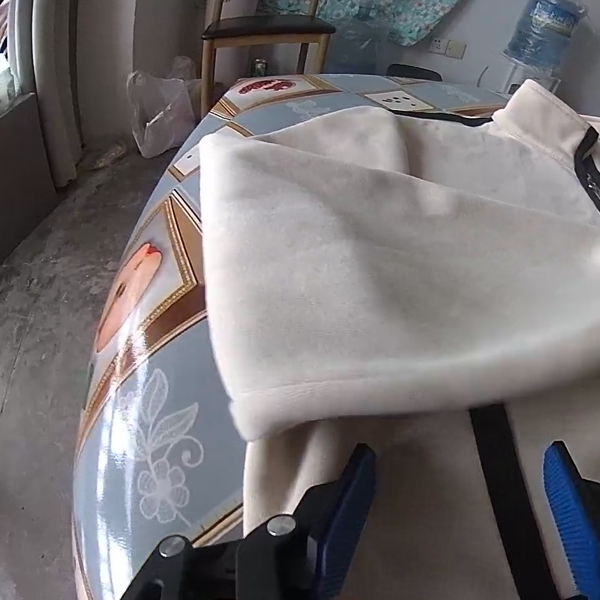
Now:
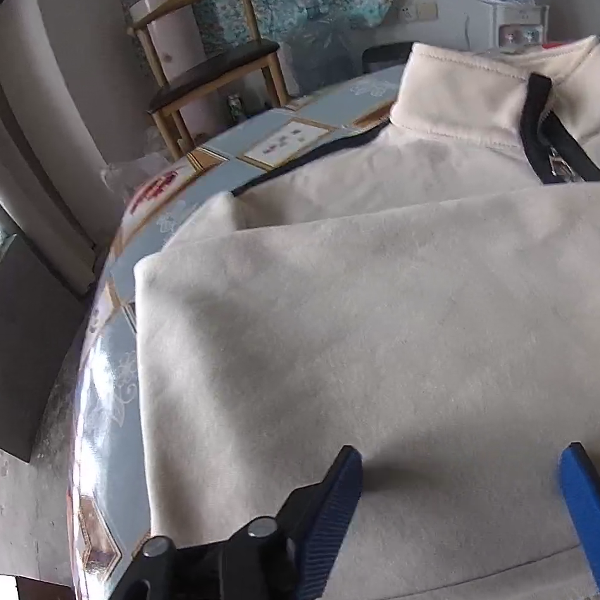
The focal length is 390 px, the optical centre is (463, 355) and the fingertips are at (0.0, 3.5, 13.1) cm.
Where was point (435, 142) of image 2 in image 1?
[522, 143]
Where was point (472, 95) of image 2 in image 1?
[553, 125]
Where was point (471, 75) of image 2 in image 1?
[557, 113]
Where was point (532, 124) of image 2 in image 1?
[580, 156]
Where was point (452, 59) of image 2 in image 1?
[549, 99]
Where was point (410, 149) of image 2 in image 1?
[507, 141]
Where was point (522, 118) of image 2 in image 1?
[576, 150]
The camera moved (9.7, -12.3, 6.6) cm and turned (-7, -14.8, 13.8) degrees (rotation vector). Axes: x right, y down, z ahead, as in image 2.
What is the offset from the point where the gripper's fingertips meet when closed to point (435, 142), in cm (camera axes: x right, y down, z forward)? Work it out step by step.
Match in image 1: (522, 143)
Lens distortion: large, but it has little effect on this depth
Corrected for the turn = (522, 143) rotated by (7, 14.8, -13.8) degrees = (572, 38)
Shift in x = 572 − 435 = 137 px
Pixels from centre = 572 − 463 = 109 px
Depth = (focal length × move right − pixels from centre × move ahead) ÷ shift = (390 × 9.7 − 109 × 6.6) ÷ 137 = (3783 − 719.4) ÷ 137 = 3063.6 ÷ 137 = 22.4 cm
Right of the camera ≈ -1.8 cm
Down from the camera ≈ -13.7 cm
Offset = (right, down, depth) − fingertips = (-1.8, -13.7, 22.4) − (0.0, 3.5, 13.1) = (-1.8, -17.2, 9.3) cm
Between the fingers? no
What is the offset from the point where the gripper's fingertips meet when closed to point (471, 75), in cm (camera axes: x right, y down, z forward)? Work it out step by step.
Match in image 1: (557, 113)
Lens distortion: too large to triangulate
Depth ≈ 19.5 cm
Right of the camera ≈ 0.5 cm
Down from the camera ≈ -17.3 cm
Offset = (right, down, depth) − fingertips = (0.5, -17.3, 19.5) − (0.0, 3.5, 13.1) = (0.5, -20.8, 6.4) cm
Between the fingers? no
